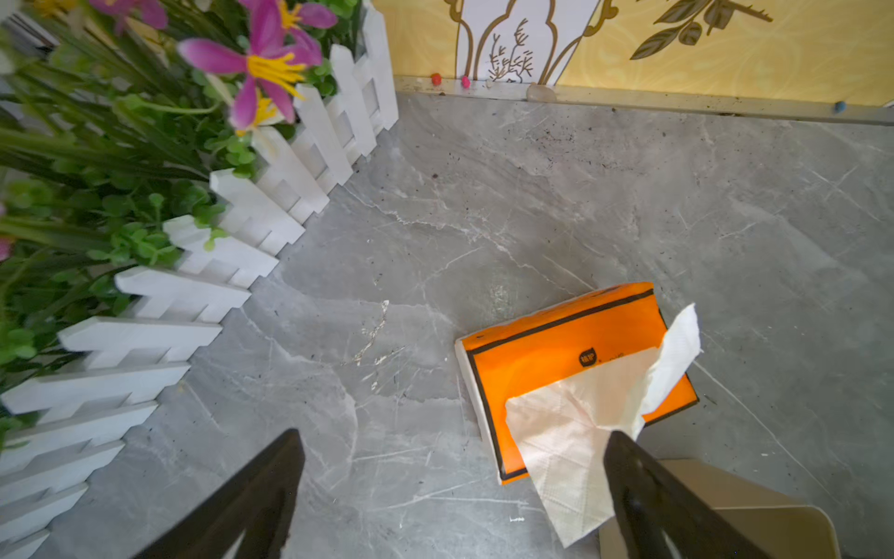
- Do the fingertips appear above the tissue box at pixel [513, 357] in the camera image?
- No.
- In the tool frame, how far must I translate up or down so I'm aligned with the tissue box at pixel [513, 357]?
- The gripper should go 58 millimeters down.
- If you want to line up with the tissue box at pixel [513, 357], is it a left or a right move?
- From what I can see, right.
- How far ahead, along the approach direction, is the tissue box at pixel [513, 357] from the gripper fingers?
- Around 104 millimeters to go.
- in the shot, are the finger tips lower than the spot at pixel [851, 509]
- No.
